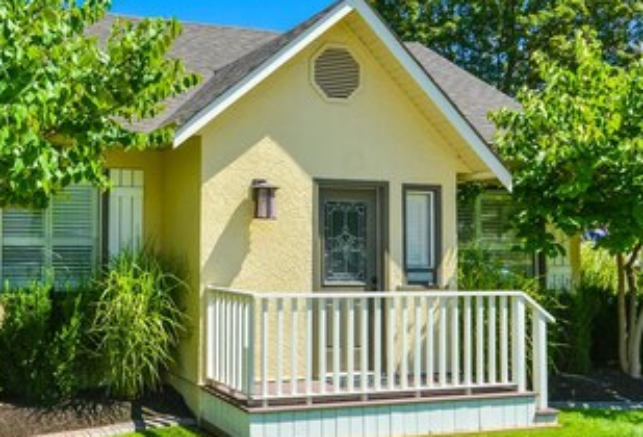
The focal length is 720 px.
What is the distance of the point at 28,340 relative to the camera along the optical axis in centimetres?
827

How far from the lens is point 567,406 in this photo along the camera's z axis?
10.4 m

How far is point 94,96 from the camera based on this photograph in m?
6.99

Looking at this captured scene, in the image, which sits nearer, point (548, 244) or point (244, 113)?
point (244, 113)

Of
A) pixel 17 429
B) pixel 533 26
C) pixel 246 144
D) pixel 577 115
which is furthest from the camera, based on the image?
pixel 533 26

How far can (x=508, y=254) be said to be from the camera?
12.3m

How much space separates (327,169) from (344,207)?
24.1 inches

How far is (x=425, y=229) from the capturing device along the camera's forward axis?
1048 cm

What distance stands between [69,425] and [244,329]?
227cm

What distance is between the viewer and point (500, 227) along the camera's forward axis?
1231 cm

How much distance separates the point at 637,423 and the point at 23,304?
7.53 meters

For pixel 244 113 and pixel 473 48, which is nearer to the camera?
pixel 244 113

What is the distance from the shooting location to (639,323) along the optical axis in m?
11.8

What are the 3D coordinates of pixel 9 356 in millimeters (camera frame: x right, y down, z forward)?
(-3751, 1686, 8291)

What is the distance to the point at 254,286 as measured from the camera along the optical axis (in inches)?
355

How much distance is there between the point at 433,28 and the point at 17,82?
2823 centimetres

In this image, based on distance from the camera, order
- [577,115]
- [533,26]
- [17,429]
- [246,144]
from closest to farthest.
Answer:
1. [17,429]
2. [246,144]
3. [577,115]
4. [533,26]

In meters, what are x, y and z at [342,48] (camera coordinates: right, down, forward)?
(0.26, -2.26, 9.67)

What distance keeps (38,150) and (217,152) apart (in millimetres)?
3107

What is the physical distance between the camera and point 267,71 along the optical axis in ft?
28.3

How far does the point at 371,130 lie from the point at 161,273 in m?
3.40

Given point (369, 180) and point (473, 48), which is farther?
point (473, 48)

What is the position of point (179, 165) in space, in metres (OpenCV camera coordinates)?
(-1.86, -0.70, 9.29)
